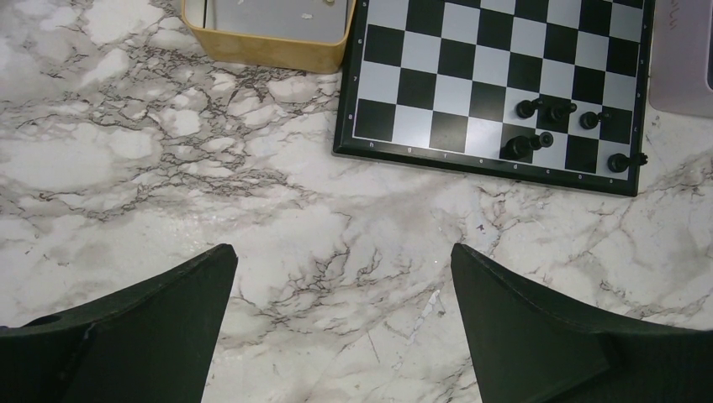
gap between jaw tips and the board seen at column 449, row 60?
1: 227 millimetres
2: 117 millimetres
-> 1
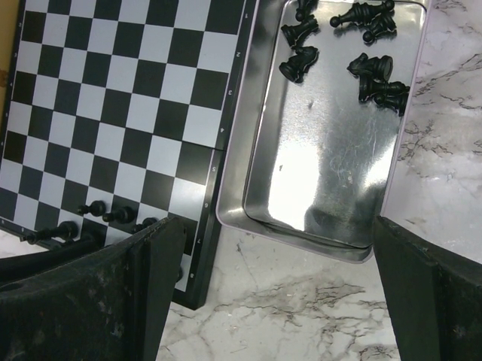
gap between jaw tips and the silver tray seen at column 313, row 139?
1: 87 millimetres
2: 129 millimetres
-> 2
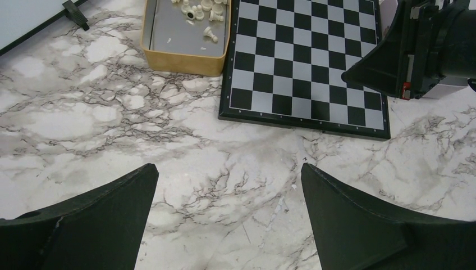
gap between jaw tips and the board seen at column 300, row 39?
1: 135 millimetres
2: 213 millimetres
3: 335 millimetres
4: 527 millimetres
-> 3
